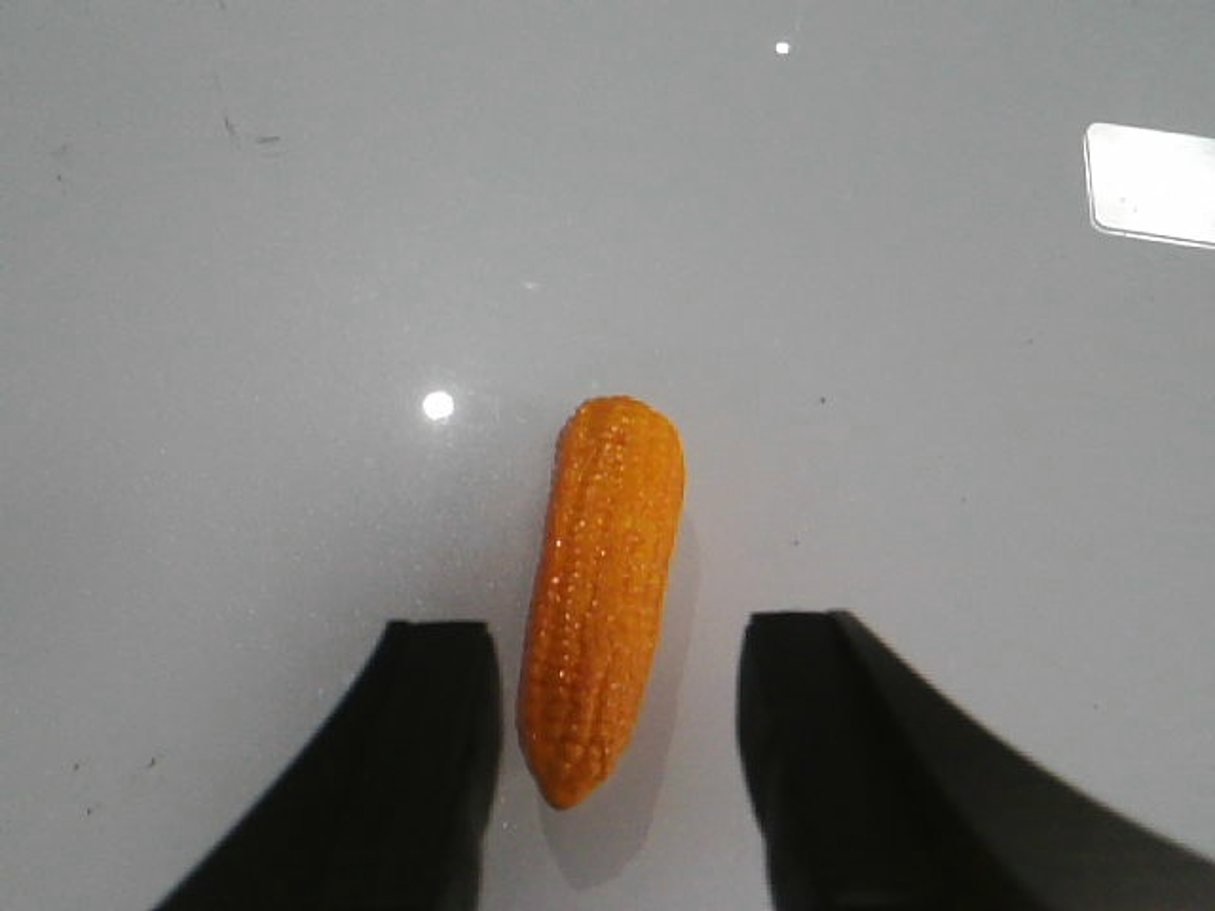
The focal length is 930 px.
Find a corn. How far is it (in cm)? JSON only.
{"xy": [617, 473], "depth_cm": 30.6}
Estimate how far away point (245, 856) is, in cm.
7.6
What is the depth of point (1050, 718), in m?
0.31
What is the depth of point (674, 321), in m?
0.39
